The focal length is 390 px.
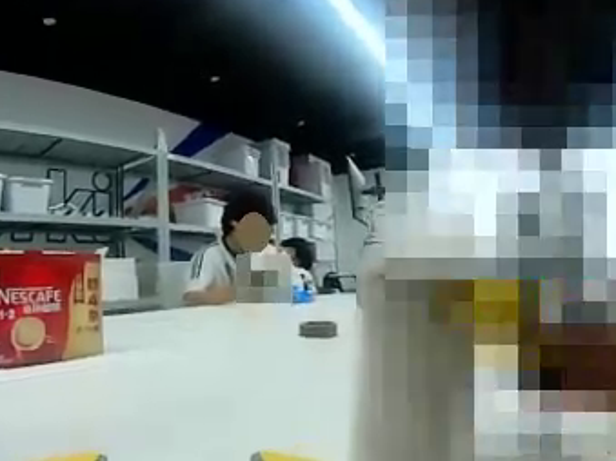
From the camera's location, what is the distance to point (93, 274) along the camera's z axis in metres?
0.539

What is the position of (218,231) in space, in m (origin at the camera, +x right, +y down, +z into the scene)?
(-0.743, 0.005, 3.160)

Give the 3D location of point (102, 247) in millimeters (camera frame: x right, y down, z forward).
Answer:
(-1660, 117, 2815)

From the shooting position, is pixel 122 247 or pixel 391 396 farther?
pixel 122 247

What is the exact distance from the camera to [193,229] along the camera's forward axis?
2.997 m

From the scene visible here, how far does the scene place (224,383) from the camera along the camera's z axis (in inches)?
16.91

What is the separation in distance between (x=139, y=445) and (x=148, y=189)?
10.890 ft

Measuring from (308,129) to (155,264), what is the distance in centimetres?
269.7

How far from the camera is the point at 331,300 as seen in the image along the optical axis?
1.669 metres

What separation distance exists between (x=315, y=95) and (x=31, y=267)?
3865 mm

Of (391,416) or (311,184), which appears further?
(311,184)

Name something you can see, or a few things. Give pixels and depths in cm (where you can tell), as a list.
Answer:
- jar (413,385)
- red Nescafe box (28,309): 42.9 cm

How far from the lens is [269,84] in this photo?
3.609 m

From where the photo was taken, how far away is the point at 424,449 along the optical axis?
6.64 inches

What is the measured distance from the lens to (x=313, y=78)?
3628 mm

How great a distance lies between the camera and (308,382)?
44.4 cm

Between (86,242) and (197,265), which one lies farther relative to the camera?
(86,242)

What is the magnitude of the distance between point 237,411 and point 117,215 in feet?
9.989
